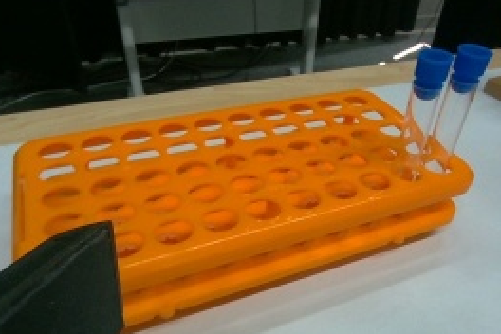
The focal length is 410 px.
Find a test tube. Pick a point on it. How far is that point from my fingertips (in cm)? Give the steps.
Where the fingertips would meet: pixel (317, 250), depth ≈ 11.4 cm
Test tube: pixel (473, 55), depth ≈ 19.6 cm
Ahead = object depth - fingertip depth = 19.6 - 11.4 = 8.2 cm
Right of the fingertips ≈ 8.2 cm
Down from the fingertips ≈ -8.8 cm
Distance = √(ahead² + right² + down²) = √(8.2² + 8.2² + (-8.8)²) = 14.6 cm
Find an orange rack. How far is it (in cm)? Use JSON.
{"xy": [247, 194], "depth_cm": 21.3}
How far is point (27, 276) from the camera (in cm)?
6.4
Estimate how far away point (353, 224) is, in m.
0.22
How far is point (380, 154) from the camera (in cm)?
25.6
